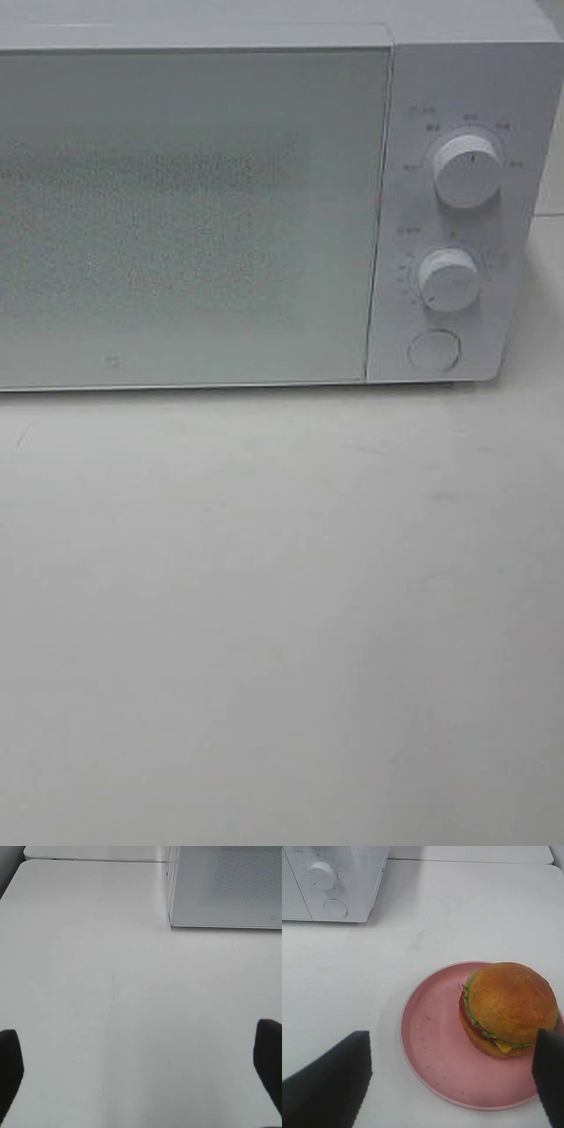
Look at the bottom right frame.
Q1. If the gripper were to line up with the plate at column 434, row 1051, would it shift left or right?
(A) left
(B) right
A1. (A)

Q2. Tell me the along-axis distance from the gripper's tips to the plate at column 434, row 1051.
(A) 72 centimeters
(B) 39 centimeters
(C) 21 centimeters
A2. (C)

